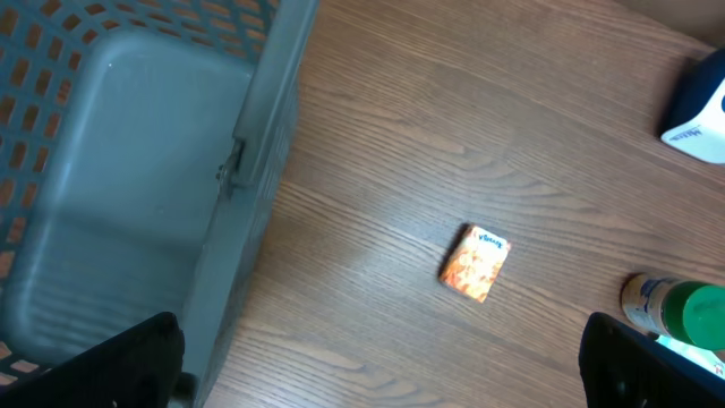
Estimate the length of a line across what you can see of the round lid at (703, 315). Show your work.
Physical size ≈ 5.9 cm
Opposite edges: (703, 287), (703, 347)
Size in the image = 347 - 287 = 60 px
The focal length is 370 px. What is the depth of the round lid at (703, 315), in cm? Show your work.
Depth = focal length × physical size / size in the image = 370 × 5.9 / 60 = 36.4 cm
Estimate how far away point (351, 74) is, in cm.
44.1
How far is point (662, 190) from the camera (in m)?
0.46
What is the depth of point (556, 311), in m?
0.44
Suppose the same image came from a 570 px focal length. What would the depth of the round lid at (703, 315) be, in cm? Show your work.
Depth = focal length × physical size / size in the image = 570 × 5.9 / 60 = 56.0 cm
